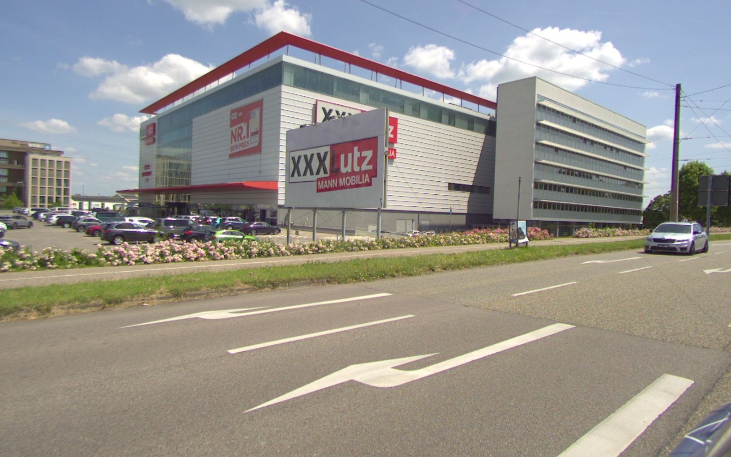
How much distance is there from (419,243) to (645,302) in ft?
40.5

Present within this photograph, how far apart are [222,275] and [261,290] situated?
3.43 feet

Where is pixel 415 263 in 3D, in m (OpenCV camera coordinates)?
(1.39, 0.96, 12.69)

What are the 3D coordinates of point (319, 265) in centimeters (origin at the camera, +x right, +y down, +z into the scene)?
(-118, 90, 1129)

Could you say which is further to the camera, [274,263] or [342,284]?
[274,263]

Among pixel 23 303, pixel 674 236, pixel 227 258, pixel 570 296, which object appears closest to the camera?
pixel 23 303

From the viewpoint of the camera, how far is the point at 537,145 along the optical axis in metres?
80.3

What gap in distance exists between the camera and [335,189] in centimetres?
2152

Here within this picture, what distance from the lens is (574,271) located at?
12.6m

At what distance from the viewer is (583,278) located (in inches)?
441

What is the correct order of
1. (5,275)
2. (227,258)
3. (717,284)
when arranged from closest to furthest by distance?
(5,275) < (717,284) < (227,258)

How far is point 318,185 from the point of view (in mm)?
22581

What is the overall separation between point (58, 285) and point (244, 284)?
3269mm

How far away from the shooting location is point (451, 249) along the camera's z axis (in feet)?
58.7

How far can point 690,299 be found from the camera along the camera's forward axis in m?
8.52

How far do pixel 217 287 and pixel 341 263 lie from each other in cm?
401

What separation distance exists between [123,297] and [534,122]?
82515 mm

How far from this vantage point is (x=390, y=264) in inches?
480

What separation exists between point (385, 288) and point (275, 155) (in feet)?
192

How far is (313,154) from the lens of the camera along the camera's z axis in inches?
898

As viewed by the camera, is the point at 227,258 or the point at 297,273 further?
the point at 227,258

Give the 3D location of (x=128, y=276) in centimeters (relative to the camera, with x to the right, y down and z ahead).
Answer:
(-492, 96, 897)
